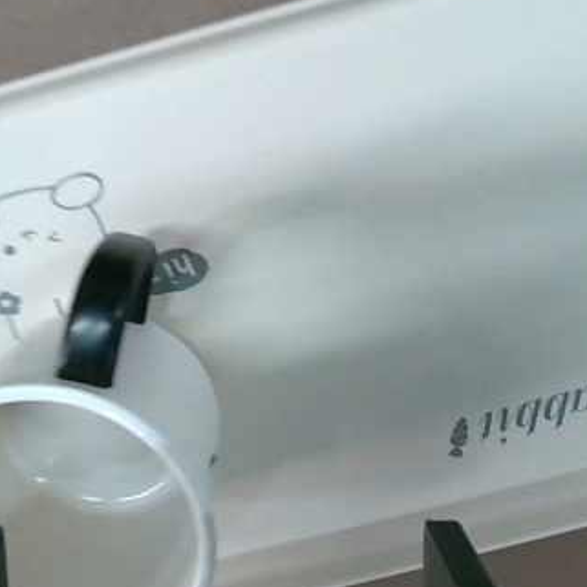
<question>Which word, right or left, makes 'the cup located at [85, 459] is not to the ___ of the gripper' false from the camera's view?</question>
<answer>Left</answer>
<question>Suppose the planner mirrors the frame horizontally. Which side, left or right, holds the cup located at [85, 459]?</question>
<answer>Right</answer>
